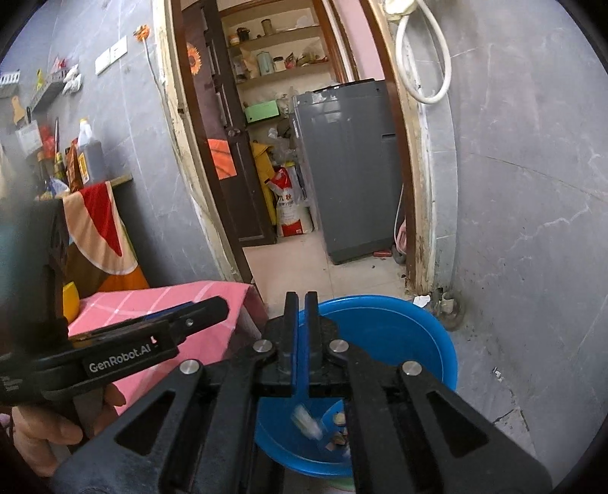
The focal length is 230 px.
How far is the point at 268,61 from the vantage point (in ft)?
4.89

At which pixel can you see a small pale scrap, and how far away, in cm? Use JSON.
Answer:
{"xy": [306, 418], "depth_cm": 34.3}

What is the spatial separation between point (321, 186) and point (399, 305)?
31.50 inches

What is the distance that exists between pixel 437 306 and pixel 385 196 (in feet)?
1.85

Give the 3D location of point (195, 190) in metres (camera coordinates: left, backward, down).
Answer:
(0.332, -0.677, -0.162)

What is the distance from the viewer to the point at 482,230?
541 mm

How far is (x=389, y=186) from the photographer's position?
1.04 m

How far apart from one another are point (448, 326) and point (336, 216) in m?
0.70

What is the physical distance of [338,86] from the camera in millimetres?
847

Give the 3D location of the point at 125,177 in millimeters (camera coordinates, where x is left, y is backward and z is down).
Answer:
(592, -607, -217)

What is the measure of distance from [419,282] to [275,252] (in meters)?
0.94

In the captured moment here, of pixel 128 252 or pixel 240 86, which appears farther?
pixel 240 86

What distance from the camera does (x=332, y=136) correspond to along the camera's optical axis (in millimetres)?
941

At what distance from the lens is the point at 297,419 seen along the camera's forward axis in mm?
318

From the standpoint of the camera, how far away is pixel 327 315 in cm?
36.1

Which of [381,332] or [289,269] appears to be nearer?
[381,332]

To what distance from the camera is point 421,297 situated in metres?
0.82
